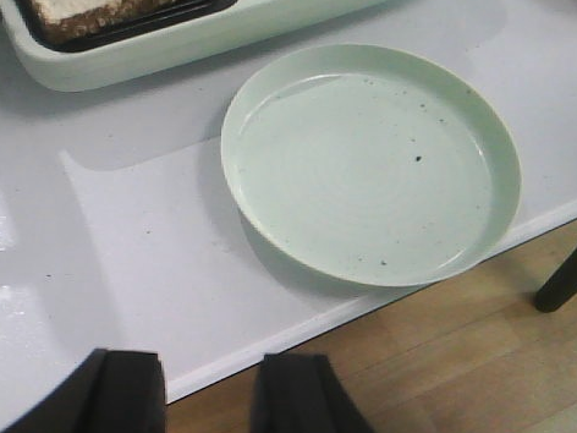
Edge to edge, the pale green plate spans 181 millimeters.
